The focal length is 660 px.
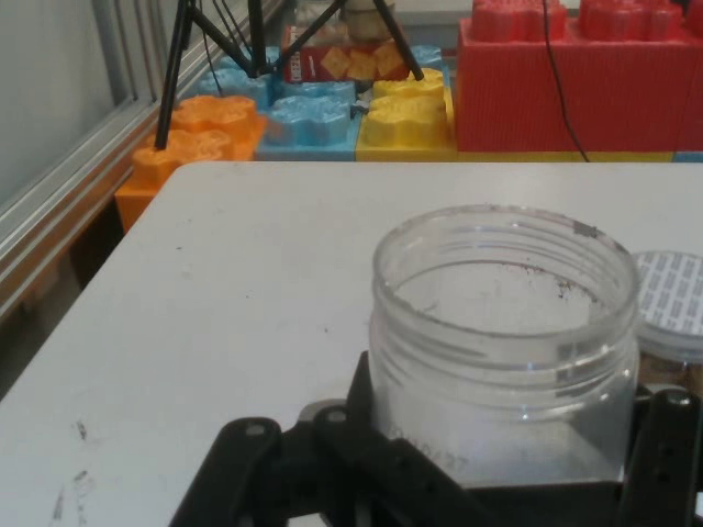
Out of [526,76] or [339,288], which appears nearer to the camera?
[339,288]

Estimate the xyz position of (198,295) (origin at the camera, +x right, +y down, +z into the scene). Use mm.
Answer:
(-117, 26, 494)

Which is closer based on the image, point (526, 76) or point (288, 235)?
point (288, 235)

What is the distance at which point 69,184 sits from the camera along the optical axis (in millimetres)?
758

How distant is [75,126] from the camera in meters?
0.882

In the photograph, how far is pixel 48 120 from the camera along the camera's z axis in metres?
0.821

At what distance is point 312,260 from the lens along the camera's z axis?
20.88 inches

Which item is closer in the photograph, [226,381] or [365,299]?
[226,381]

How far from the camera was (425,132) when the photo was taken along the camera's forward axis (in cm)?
92.7

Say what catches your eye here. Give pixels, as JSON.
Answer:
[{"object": "jar", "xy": [505, 342]}]

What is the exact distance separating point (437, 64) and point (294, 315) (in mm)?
797

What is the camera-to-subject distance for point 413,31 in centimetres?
125.9

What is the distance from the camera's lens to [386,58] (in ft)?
3.472

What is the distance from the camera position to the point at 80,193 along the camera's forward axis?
76.4 centimetres

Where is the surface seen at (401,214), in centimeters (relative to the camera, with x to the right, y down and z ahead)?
(4.0, -4.2, 58.9)

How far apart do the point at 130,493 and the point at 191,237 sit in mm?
261

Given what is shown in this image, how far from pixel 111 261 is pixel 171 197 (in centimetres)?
11.3

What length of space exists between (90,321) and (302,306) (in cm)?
14.9
